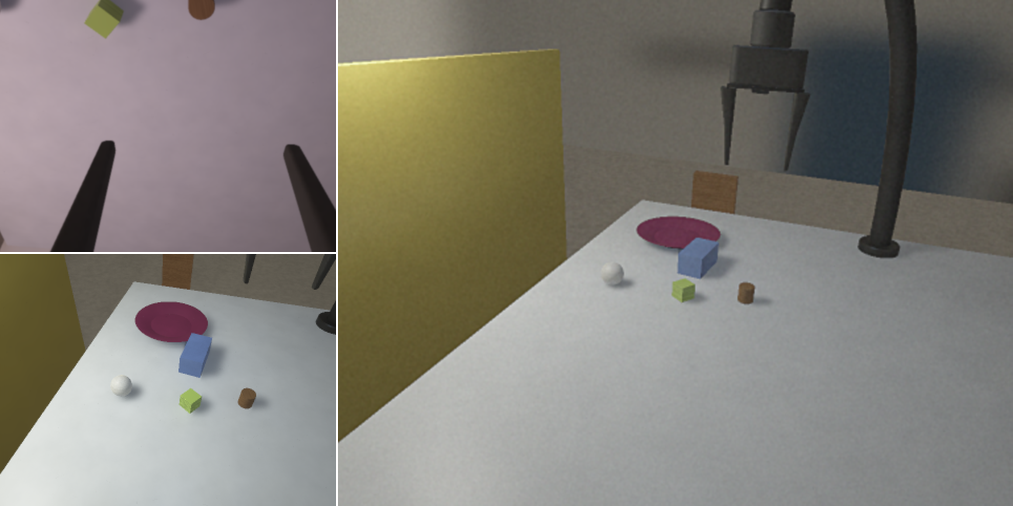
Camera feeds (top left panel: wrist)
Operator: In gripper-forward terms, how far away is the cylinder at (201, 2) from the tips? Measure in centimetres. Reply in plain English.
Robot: Ignoring sideways offset, the cylinder at (201, 2) is ahead of the fingertips along the gripper's axis by 21.2 centimetres.
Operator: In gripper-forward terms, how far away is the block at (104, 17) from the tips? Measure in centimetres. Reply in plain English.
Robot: Ignoring sideways offset, the block at (104, 17) is ahead of the fingertips along the gripper's axis by 21.4 centimetres.
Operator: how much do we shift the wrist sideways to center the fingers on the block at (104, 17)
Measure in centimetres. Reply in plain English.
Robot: The TCP must translate sideways to align with the block at (104, 17), by 9.8 centimetres left.
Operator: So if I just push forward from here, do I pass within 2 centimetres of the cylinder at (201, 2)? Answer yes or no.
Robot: Yes.
